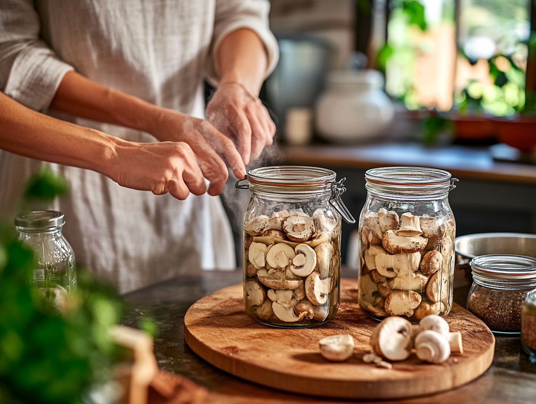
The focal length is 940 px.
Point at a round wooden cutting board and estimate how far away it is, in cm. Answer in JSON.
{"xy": [306, 362], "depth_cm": 100.1}
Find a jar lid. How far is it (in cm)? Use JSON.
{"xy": [39, 219], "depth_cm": 110.7}
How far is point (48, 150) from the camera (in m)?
1.210
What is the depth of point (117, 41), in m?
1.388
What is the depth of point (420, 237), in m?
1.084
